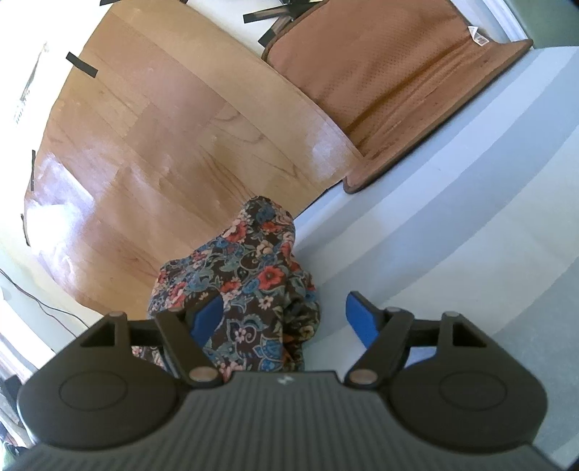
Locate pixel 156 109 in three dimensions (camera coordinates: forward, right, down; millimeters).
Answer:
(481, -275, -269)

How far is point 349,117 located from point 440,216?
0.290 metres

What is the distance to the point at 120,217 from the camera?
57.9 centimetres

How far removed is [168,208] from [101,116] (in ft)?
0.951

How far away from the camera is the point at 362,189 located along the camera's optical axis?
1.199ft

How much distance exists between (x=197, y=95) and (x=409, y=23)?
0.422 meters

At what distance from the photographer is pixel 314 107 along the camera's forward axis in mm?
426

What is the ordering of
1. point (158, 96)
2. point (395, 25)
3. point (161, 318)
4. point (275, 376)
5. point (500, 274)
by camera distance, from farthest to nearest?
1. point (158, 96)
2. point (395, 25)
3. point (500, 274)
4. point (161, 318)
5. point (275, 376)

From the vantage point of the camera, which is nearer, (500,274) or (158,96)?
(500,274)

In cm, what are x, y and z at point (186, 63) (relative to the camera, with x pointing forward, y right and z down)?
(44.0, -20.2, -35.2)

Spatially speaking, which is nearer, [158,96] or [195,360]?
[195,360]

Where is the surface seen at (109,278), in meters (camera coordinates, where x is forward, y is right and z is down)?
(0.641, -0.500, 0.117)

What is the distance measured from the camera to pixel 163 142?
0.508m

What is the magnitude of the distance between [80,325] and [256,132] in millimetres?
791

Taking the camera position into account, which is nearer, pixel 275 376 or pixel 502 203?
pixel 275 376

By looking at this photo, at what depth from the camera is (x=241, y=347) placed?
0.579ft

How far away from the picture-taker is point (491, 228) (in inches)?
5.86

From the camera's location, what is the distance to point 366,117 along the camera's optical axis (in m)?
0.416

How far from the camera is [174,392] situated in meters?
0.050

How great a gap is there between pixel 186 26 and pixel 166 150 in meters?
0.277

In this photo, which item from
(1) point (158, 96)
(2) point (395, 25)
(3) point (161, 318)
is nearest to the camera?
(3) point (161, 318)

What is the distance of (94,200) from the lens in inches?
22.04

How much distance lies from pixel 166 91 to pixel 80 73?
29.1 centimetres
